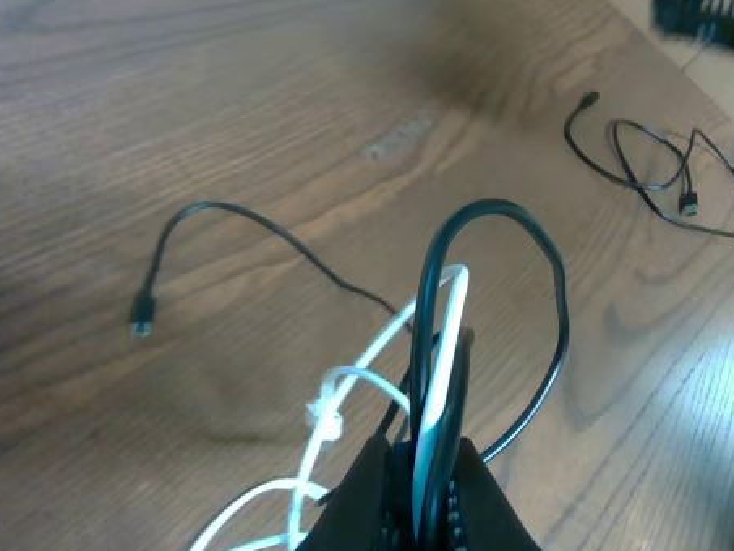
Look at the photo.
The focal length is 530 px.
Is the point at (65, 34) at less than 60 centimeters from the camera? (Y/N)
Y
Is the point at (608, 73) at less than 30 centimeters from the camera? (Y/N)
N
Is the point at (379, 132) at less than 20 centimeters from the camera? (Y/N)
N
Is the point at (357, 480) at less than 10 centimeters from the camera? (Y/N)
Y
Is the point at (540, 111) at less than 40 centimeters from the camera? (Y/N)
N
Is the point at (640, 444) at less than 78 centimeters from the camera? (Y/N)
Y
